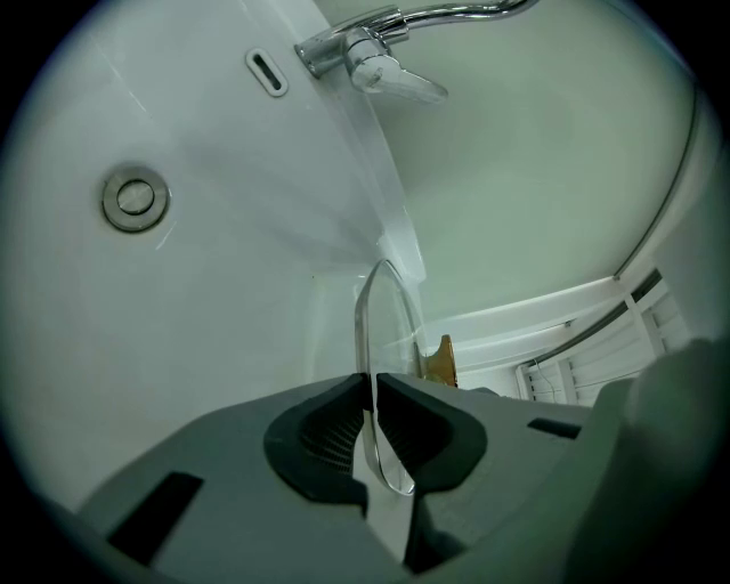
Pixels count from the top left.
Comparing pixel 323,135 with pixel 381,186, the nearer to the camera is pixel 323,135.
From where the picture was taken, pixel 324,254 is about 25.8 cm away.
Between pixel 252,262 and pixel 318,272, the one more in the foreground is pixel 252,262.
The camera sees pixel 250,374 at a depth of 15.8 cm.
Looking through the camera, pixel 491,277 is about 72.9 cm away.
